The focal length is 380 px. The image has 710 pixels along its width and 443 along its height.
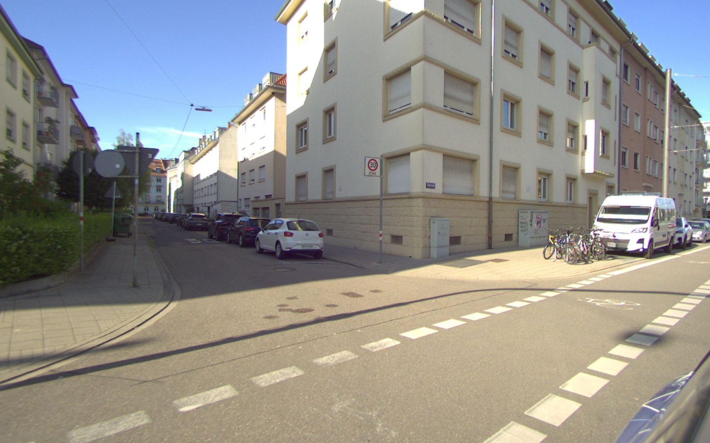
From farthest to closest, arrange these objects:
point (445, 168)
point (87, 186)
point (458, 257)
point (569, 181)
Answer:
point (87, 186)
point (569, 181)
point (445, 168)
point (458, 257)

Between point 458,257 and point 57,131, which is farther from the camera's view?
point 57,131

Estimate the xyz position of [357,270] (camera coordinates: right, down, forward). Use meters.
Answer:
(0.06, 1.33, 10.79)

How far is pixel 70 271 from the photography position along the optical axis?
8.53 metres

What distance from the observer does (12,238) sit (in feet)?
20.9

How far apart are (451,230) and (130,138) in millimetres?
79385

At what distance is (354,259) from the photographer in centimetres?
1293

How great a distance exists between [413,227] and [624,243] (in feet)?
28.4

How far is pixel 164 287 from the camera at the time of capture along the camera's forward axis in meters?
8.31

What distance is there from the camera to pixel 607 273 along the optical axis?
393 inches

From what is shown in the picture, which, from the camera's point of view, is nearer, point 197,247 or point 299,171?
point 197,247

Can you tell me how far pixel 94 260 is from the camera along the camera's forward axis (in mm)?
11489

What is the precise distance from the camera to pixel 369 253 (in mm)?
14467

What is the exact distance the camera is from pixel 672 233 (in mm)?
16960

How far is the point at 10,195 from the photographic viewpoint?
10.8 meters

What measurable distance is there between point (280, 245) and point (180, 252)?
5143 millimetres

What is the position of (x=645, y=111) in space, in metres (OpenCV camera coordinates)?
(24.09, -8.77, 32.04)

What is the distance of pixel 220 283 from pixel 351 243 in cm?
934

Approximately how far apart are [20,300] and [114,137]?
8144 centimetres

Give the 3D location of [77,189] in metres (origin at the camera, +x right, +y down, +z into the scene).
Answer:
(-21.60, -2.43, 29.22)

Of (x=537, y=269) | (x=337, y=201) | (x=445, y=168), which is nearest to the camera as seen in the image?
(x=537, y=269)

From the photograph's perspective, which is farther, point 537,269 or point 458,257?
point 458,257

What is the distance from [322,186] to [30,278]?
46.1ft
